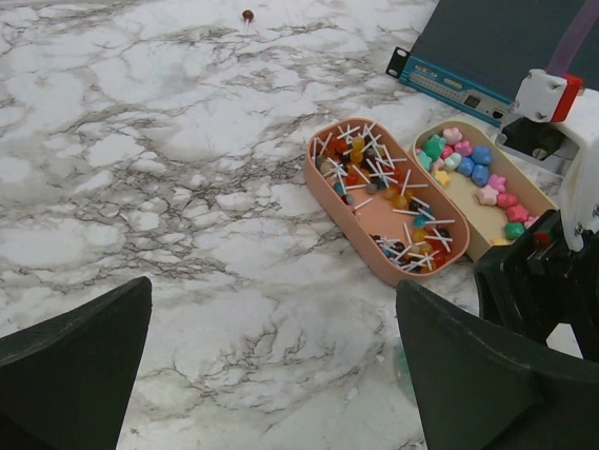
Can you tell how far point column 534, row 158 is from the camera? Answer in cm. ~20.1 cm
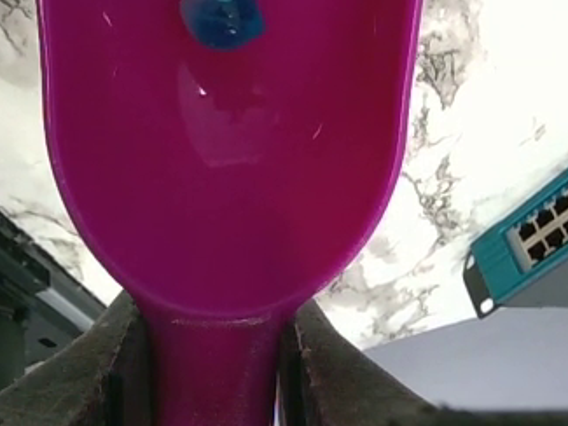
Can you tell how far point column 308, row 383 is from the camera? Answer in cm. ~8.6 cm
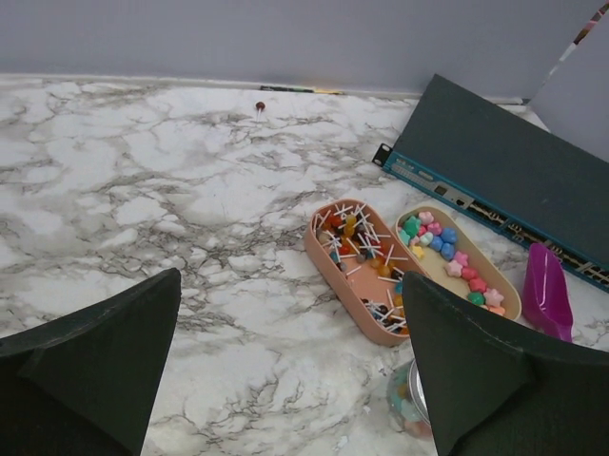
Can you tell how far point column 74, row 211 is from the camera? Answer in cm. ~43.9 cm
